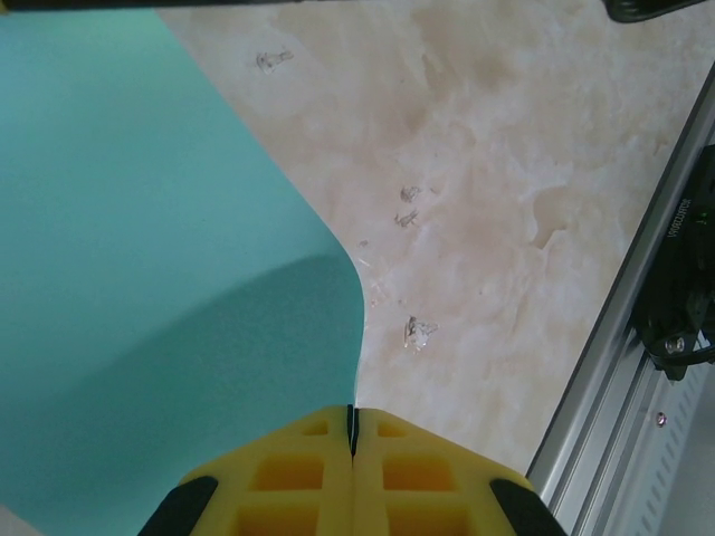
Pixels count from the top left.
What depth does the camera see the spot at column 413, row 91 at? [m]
0.183 m

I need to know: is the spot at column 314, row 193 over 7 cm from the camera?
Yes

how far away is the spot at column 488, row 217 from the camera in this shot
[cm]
20.7 cm

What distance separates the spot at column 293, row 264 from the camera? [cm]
14.5 cm

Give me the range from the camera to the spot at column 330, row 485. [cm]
6.2 cm

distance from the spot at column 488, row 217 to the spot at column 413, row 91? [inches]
2.7 in

